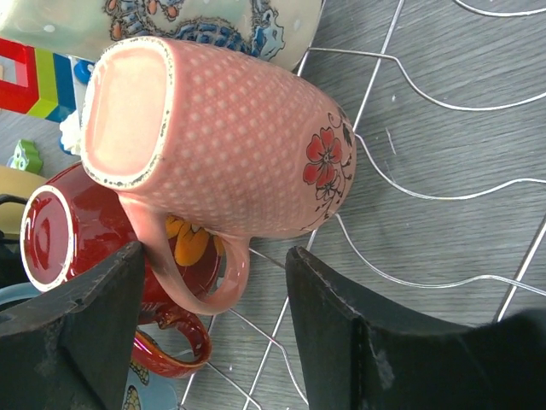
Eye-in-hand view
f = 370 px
Operator: Is the robot's tool lined up with the cream mug at (265, 29), allowing 2.7 cm of error?
Robot: no
Operator: am i left of the red mug at (77, 230)
Robot: no
Operator: Along the gripper's pointing direction, would the cream mug at (265, 29) lie beyond a 18 cm advance?
Robot: no
Operator: Give the along-axis distance from the fingertip plane to the cup at (228, 155). Roughly is fine.
Robot: 1 cm.
